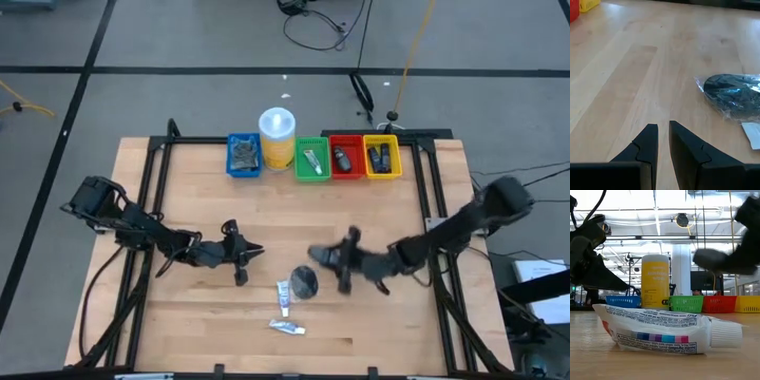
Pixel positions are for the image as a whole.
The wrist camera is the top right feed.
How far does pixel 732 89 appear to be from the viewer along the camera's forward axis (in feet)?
0.732

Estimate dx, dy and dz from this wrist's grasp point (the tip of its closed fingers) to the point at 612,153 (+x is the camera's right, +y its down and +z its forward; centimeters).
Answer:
(-4.7, 3.5, 4.7)

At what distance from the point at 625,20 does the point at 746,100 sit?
0.326 meters

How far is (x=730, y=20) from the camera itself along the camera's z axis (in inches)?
17.48

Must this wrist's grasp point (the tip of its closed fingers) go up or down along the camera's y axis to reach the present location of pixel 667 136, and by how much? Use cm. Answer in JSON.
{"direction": "down", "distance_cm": 2.2}

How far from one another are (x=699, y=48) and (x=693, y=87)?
0.388 feet

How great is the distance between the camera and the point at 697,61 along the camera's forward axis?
0.289 meters

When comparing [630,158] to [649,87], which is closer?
[630,158]

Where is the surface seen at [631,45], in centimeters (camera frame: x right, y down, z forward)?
(-6.2, -9.2, 31.4)

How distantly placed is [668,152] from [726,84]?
0.122 metres

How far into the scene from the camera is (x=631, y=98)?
0.213 metres

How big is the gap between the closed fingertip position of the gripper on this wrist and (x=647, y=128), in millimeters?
19

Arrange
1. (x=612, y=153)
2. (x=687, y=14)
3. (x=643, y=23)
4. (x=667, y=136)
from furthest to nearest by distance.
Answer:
(x=687, y=14)
(x=643, y=23)
(x=667, y=136)
(x=612, y=153)

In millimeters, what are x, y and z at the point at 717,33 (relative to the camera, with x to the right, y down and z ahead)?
(112, -133, 382)

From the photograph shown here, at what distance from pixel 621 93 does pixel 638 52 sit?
0.107 m

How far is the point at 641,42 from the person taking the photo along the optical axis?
32.4cm

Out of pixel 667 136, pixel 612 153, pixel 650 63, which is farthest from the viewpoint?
pixel 650 63

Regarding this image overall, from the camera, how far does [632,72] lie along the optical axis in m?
0.252

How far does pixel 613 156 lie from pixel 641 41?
0.780ft

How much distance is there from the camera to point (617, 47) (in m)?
0.305

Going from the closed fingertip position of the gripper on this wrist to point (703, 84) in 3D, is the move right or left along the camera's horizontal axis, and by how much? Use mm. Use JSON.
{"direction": "right", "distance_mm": 55}

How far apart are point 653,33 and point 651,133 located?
31.2 cm

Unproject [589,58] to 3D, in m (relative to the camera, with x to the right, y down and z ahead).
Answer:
(-0.125, -0.060, 0.270)

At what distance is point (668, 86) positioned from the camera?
23.6 centimetres

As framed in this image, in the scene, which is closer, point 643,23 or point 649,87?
point 649,87

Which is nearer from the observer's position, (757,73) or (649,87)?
(649,87)

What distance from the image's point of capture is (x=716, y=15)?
46.1cm
